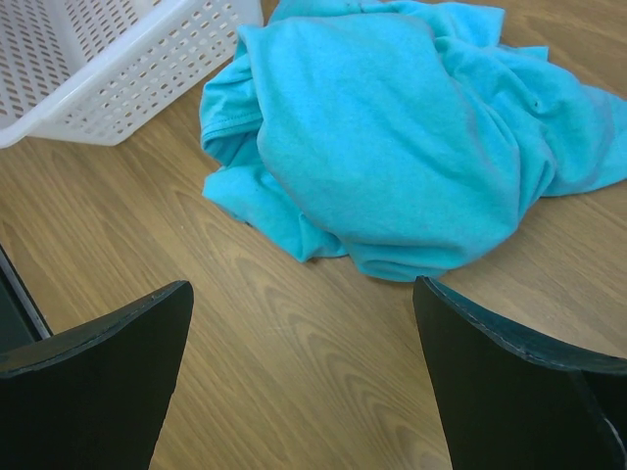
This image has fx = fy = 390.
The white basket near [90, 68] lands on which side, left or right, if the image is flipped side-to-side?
right
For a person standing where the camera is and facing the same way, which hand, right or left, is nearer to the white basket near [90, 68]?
left
